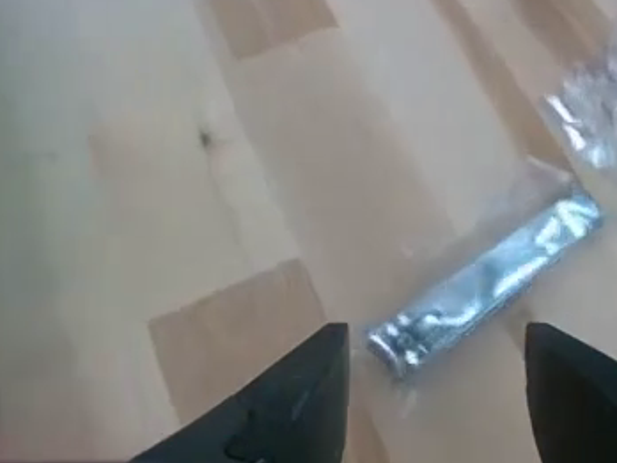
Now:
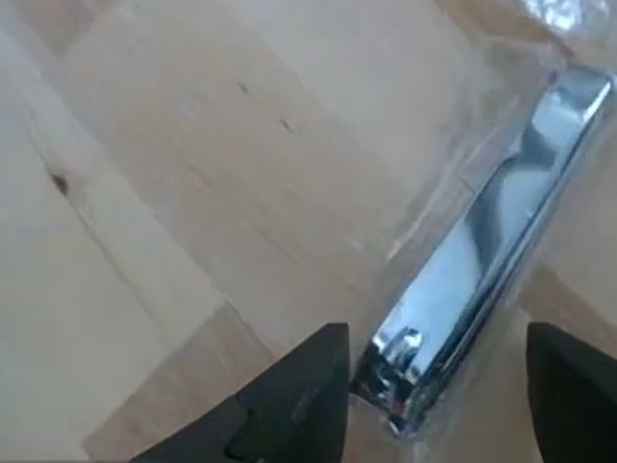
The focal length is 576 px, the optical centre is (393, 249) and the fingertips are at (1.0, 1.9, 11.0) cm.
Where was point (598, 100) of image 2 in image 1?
[588, 220]
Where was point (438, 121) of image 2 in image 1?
[486, 194]
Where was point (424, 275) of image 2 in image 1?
[446, 287]
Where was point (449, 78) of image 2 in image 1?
[500, 172]
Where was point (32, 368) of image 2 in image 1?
[131, 257]
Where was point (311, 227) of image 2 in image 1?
[379, 229]
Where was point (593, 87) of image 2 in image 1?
[587, 210]
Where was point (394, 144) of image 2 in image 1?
[453, 197]
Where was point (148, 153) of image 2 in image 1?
[277, 143]
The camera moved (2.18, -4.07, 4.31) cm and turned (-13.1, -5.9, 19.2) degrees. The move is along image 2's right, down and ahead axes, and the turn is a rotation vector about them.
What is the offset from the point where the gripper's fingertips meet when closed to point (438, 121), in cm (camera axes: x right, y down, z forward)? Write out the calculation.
Same point in image 1: (486, 194)
Lens distortion: small
Without the rotation = (486, 194) rotated by (13.1, 5.9, -19.2) degrees = (506, 15)
Disparity in y = 15 - 121 = -106 px
Pixels from centre = 15 - 249 = -234 px
Depth = (focal length * move down - pixels from centre * move ahead) / disparity = (576 * (-4.07) - (-234) * 4.31) / (-106) = (-2344.32 - (-1008.54)) / (-106) = -1335.78 / (-106) = 12.6 cm
Right of the camera = (x - centre x) * depth / focal length = (438 - 393) * 12.6 / 576 = 1.0 cm
Down from the camera = (y - centre y) * depth / focal length = (121 - 249) * 12.6 / 576 = -2.8 cm
From the fingertips = (right, down, depth) - fingertips = (1.0, -2.8, 12.6) - (1.0, 1.9, 11.0) = (0.0, -4.7, 1.6) cm
Would closing now pinch that exact spot? no
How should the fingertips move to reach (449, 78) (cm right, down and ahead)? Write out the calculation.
Same point in image 1: (500, 172)
Lens distortion: small
Without the rotation = (500, 172) rotated by (13.1, 5.9, -19.2) degrees = (514, -15)
Disparity in y = -15 - 78 = -93 px
Pixels from centre = -15 - 249 = -264 px
Depth = (focal length * move down - pixels from centre * move ahead) / disparity = (576 * (-4.07) - (-264) * 4.31) / (-93) = (-2344.32 - (-1137.84)) / (-93) = -1206.48 / (-93) = 13.0 cm
Right of the camera = (x - centre x) * depth / focal length = (449 - 393) * 13.0 / 576 = 1.3 cm
Down from the camera = (y - centre y) * depth / focal length = (78 - 249) * 13.0 / 576 = -3.9 cm
From the fingertips = (right, down, depth) - fingertips = (1.3, -3.9, 13.0) - (1.0, 1.9, 11.0) = (0.3, -5.8, 2.0) cm
Would closing now pinch that exact spot? no
